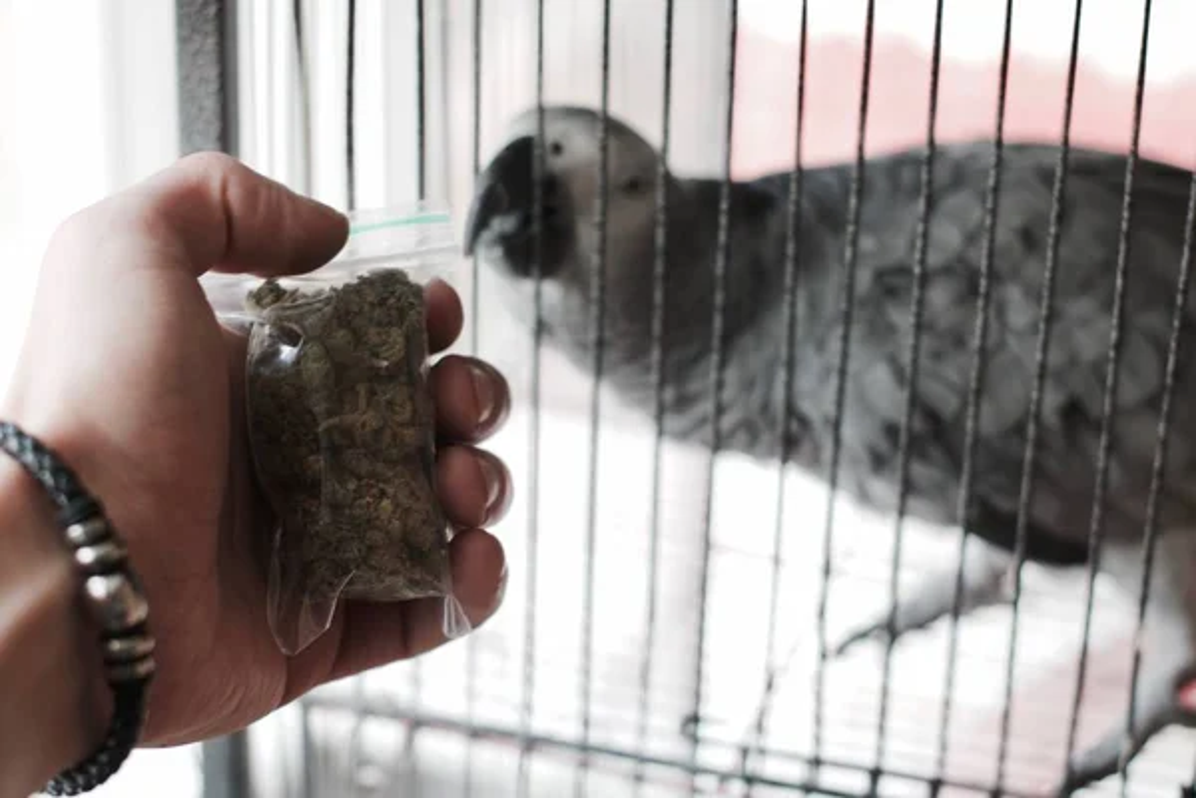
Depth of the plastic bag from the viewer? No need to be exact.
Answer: 375mm or so.
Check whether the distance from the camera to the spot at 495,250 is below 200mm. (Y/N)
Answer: N
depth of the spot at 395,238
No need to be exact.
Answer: It's roughly 403mm from the lens.
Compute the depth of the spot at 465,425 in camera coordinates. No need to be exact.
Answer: 423mm, roughly.
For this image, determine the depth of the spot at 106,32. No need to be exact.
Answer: Depth: 535mm.
